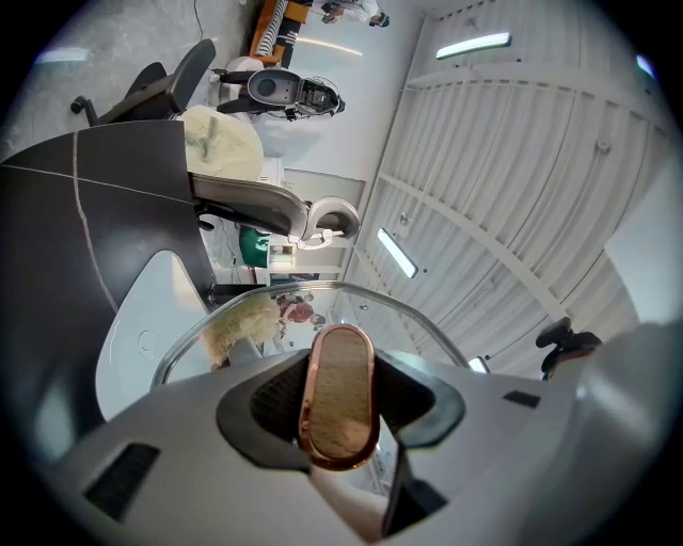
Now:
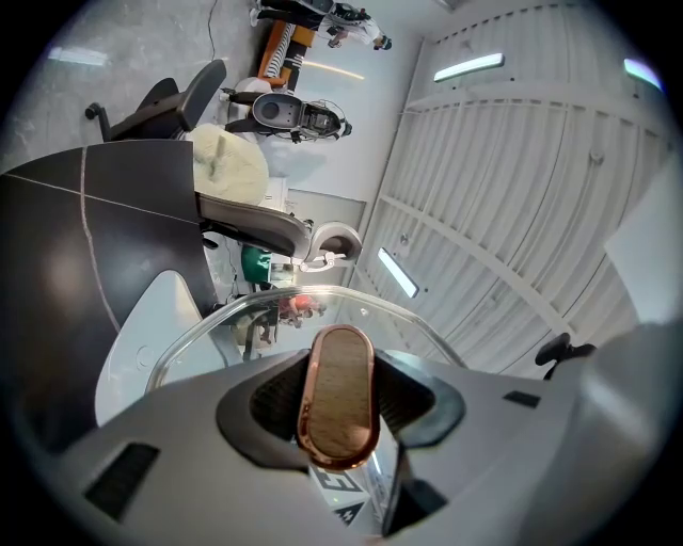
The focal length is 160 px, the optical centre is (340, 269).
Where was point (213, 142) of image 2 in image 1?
[205, 123]
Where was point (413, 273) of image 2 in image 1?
[412, 253]
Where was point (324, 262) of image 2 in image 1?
[322, 240]
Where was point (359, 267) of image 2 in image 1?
[358, 247]
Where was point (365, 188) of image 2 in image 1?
[364, 166]
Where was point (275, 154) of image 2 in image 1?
[269, 133]
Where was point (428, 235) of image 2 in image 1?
[428, 215]
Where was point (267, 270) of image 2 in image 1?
[266, 253]
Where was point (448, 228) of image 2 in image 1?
[449, 209]
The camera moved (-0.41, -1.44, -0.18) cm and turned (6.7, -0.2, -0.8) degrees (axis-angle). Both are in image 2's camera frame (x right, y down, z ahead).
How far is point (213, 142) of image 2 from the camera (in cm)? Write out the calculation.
In image 1: (205, 123)
Lens distortion: too large to triangulate
Estimated depth ~ 46.8 cm
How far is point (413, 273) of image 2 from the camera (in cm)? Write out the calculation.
In image 1: (412, 253)
Lens distortion: small
With the camera's turn undone = (412, 253) rotated by (-6.7, 0.2, 0.8) degrees = (412, 273)
Disparity in x = 412 - 413 = -1 px, too small to triangulate
Estimated depth ~ 249.8 cm
